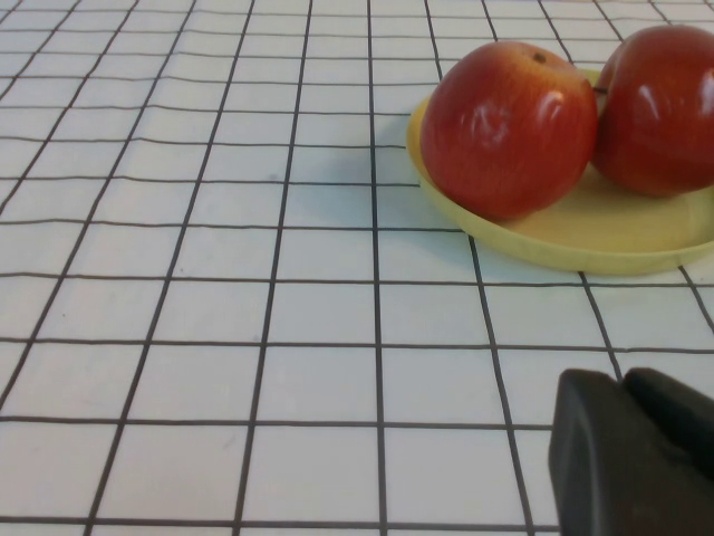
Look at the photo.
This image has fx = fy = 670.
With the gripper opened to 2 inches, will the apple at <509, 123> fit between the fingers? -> No.
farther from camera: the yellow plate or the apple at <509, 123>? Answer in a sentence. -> The more distant is the yellow plate.
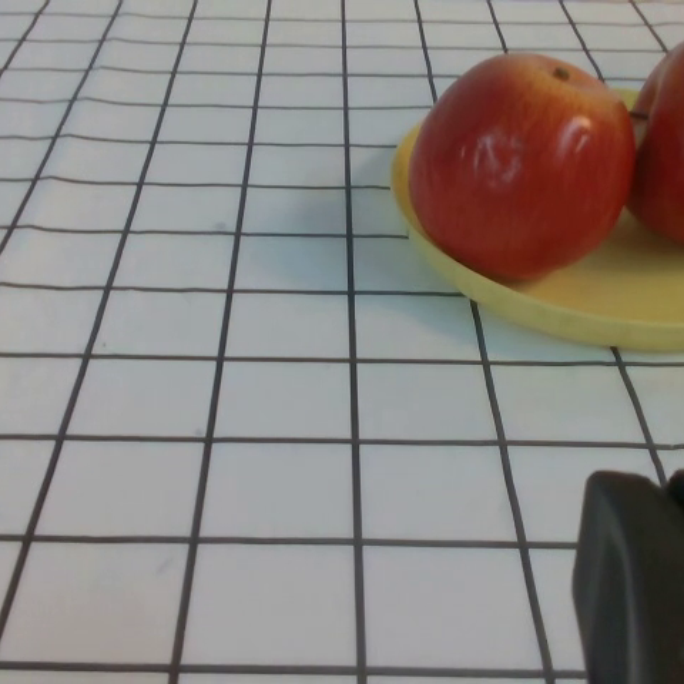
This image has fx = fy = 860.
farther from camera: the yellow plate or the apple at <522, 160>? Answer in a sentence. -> The more distant is the yellow plate.
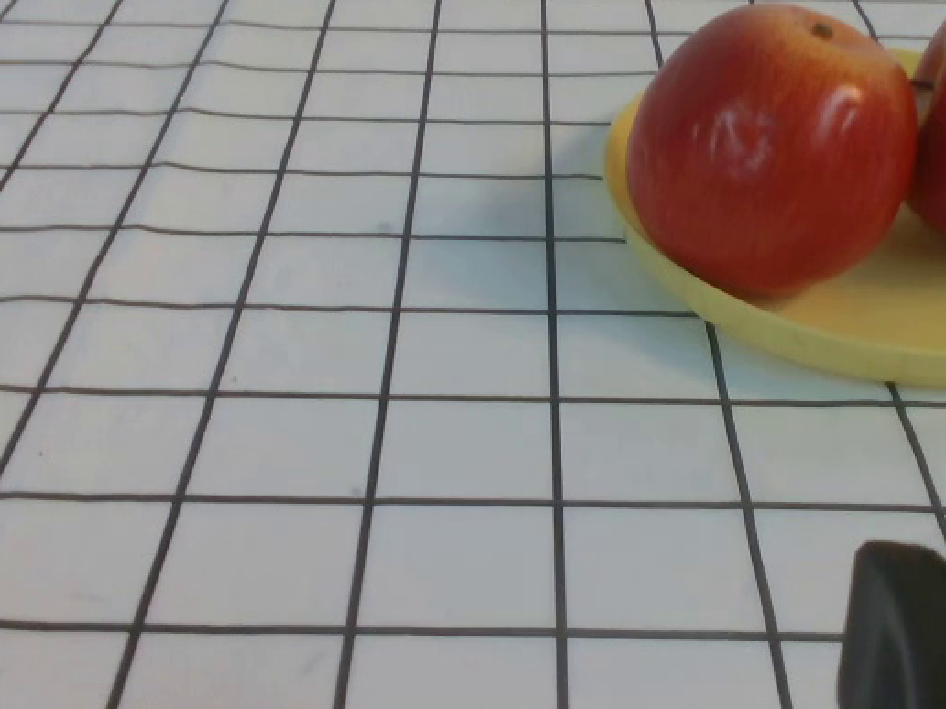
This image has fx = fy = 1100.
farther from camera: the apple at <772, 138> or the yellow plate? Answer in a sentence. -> The more distant is the yellow plate.
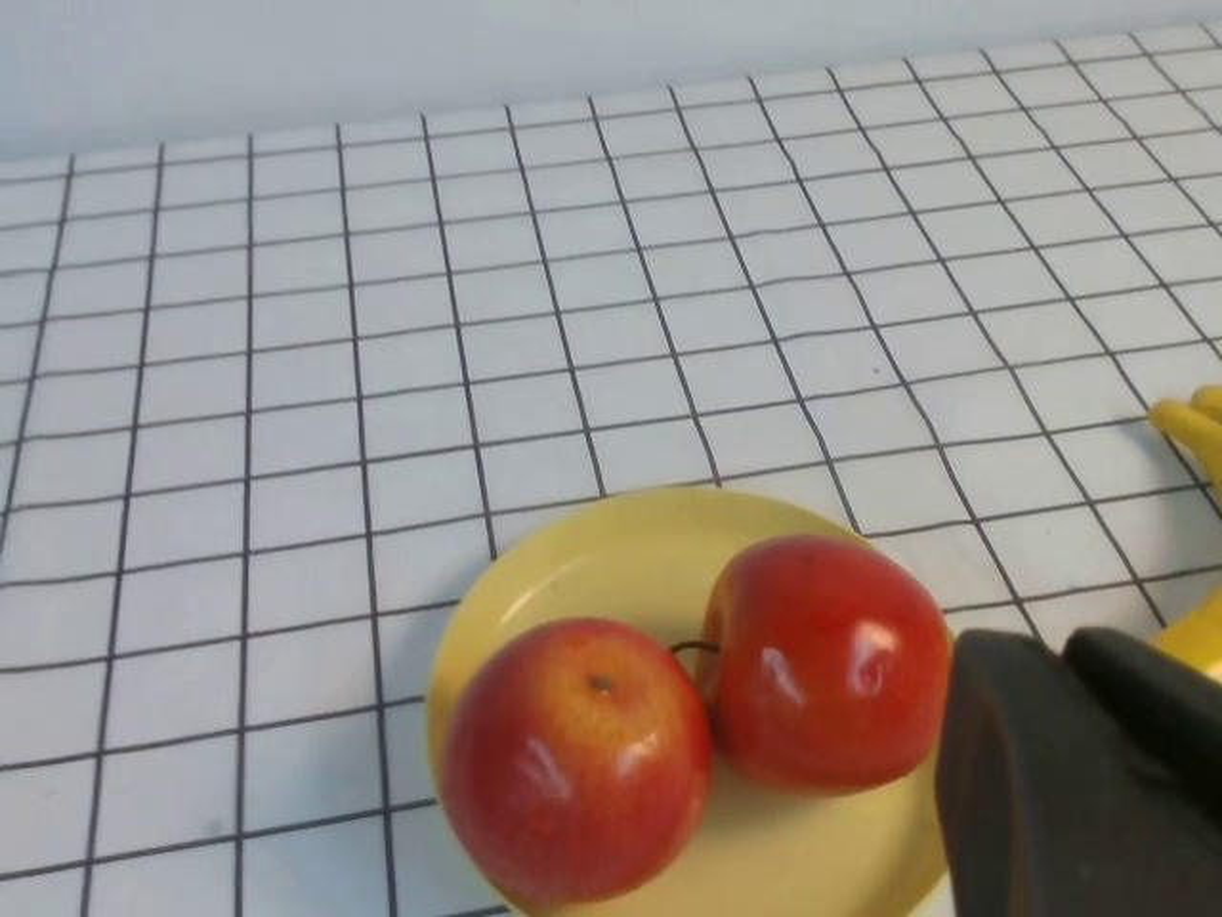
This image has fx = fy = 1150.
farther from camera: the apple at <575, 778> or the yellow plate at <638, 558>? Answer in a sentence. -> The more distant is the yellow plate.
